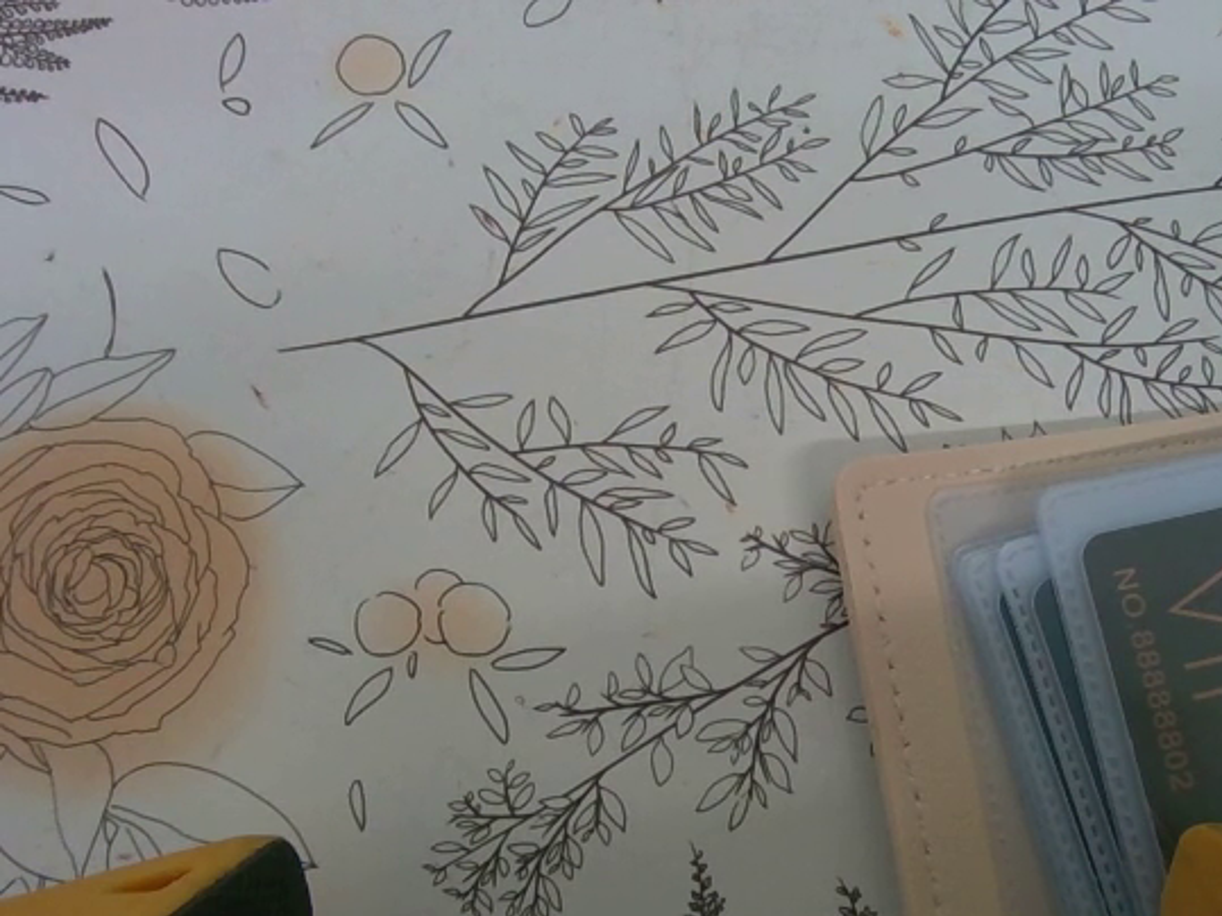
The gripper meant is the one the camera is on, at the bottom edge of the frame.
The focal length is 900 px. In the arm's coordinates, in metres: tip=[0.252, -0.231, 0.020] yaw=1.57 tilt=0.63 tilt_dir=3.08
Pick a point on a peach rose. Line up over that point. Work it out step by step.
Peach rose: pixel (114, 579)
Spot straight below the gripper: (729, 856)
Gap right in the image: about -0.076 m
Gap up in the image: about 0.035 m
Image right, in the arm's axes = (cos(yaw), sin(yaw)) = (cos(1.57), sin(1.57)) = (0.001, 1.000)
Image up, in the arm's axes = (-sin(yaw), cos(yaw)) = (-1.000, 0.001)
Move = gap right * image right + gap up * image up = -0.076 * (0.001, 1.000) + 0.035 * (-1.000, 0.001) = (-0.035, -0.076) m
Target = tip + move = (0.252, -0.231) + (-0.035, -0.076) = (0.217, -0.307) m
Distance to move = sqrt((-0.035)^2 + (-0.076)^2) = 0.084 m
Lined up before moving (within 0.02 m)? 0.084 >= 0.02, so no
